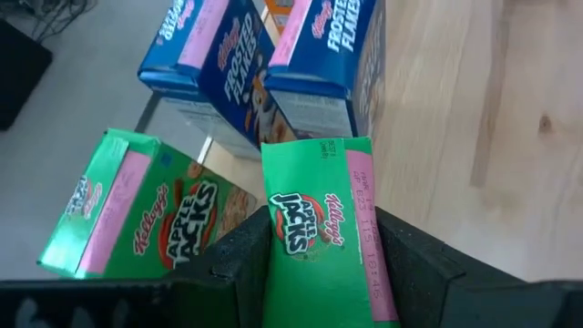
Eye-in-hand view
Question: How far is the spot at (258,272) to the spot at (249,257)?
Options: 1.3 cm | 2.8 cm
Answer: 1.3 cm

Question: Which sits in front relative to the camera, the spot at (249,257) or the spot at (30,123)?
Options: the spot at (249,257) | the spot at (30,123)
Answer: the spot at (249,257)

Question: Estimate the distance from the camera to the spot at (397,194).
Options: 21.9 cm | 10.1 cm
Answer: 21.9 cm

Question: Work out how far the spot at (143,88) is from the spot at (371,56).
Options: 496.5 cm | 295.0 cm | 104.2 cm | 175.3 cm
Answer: 175.3 cm

